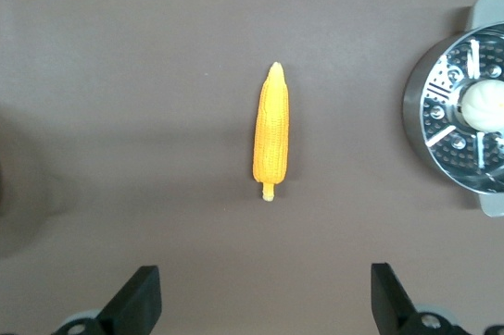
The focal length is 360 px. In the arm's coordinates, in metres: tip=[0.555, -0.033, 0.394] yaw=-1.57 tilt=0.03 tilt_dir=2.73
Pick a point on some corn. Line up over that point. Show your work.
Corn: pixel (270, 149)
Where the gripper would land: (283, 144)
Error right in the image ≈ -0.018 m
Error up in the image ≈ -0.007 m
Image right, in the arm's axes = (cos(yaw), sin(yaw)) = (cos(-1.57), sin(-1.57)) = (0.001, -1.000)
Image up, in the arm's axes = (-sin(yaw), cos(yaw)) = (1.000, 0.001)
Move = error right × image right + error up × image up = -0.018 × (0.001, -1.000) + (-0.007) × (1.000, 0.001) = (-0.007, 0.018) m
Target = tip + move = (0.555, -0.033) + (-0.007, 0.018) = (0.548, -0.015) m
Length of the move = √((-0.007)² + 0.018²) = 0.019 m
Lined up to begin with (within 0.02 m)? 0.019 < 0.02, so yes
